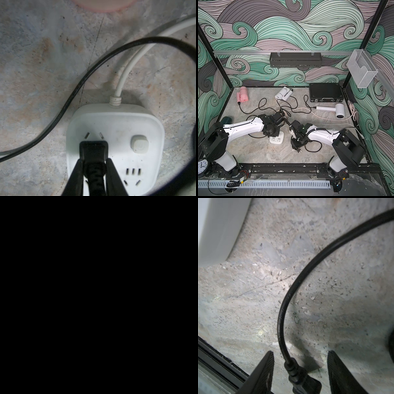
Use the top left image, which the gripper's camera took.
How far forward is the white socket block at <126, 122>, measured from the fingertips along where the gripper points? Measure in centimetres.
1.9
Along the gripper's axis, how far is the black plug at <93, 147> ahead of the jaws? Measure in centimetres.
0.7
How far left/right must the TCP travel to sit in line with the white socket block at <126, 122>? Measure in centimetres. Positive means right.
2.9
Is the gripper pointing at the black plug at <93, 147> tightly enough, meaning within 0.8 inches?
Yes
